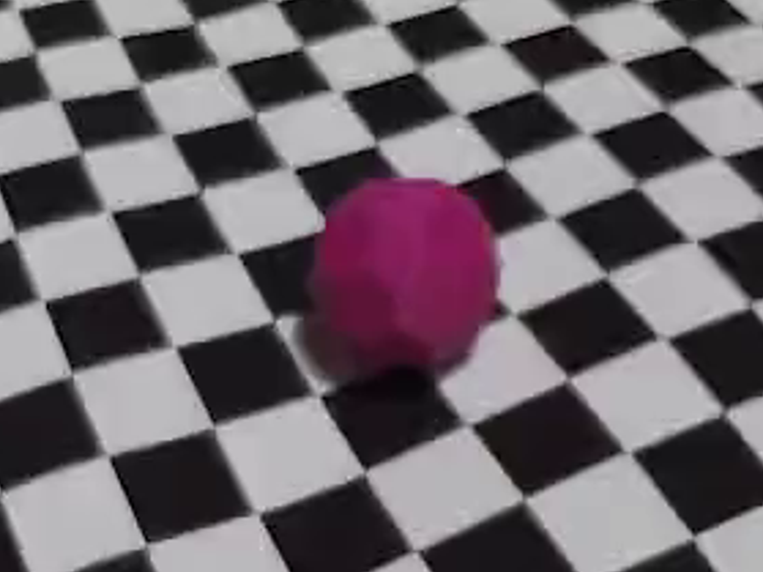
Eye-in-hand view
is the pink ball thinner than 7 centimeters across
Yes
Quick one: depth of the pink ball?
25.0 centimeters
